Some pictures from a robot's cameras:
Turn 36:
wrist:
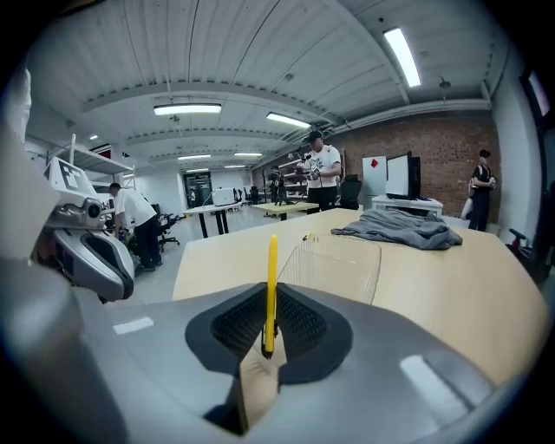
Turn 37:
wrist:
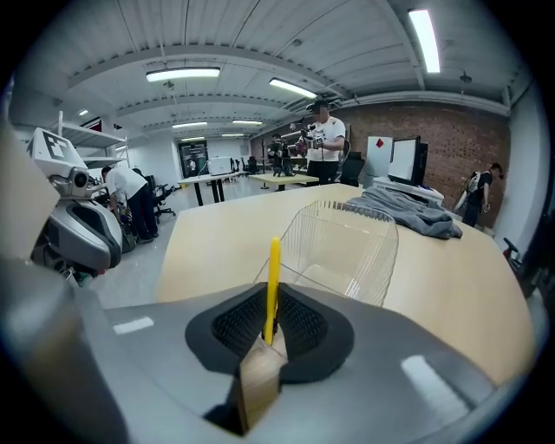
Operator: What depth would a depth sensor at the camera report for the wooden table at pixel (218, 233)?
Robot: Close to 0.33 meters.
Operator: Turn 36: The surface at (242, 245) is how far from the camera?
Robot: 0.46 meters from the camera.
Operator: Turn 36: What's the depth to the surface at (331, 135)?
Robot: The surface at (331, 135) sits about 3.67 meters away.
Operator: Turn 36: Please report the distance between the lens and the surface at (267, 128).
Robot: 3.75 meters.
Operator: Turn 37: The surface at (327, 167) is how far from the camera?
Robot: About 1.50 meters.
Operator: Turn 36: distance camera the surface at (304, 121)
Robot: That's 2.84 meters.
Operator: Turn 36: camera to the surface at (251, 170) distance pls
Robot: Depth: 5.50 meters.
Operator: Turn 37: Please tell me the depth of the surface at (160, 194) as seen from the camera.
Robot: Approximately 2.22 meters.
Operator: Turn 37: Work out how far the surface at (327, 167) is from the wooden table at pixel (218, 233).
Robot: Roughly 1.58 meters.
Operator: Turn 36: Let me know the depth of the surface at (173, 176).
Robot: 4.74 meters, roughly.
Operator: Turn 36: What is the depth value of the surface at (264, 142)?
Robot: Approximately 4.69 meters.
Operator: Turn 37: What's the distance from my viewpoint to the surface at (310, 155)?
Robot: About 1.54 meters.
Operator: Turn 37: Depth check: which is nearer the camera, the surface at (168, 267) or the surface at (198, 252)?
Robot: Going with the surface at (168, 267).
